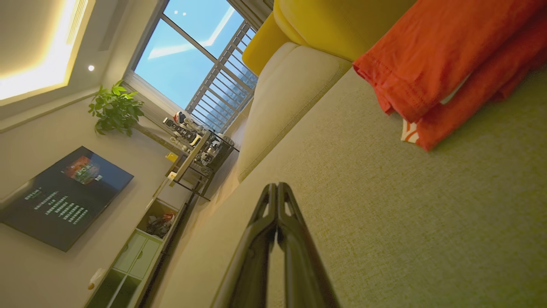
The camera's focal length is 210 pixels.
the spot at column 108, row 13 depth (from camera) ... 2.7 m.
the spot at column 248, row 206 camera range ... 0.4 m.
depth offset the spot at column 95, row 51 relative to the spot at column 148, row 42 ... -0.6 m.
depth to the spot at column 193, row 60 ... 3.7 m.
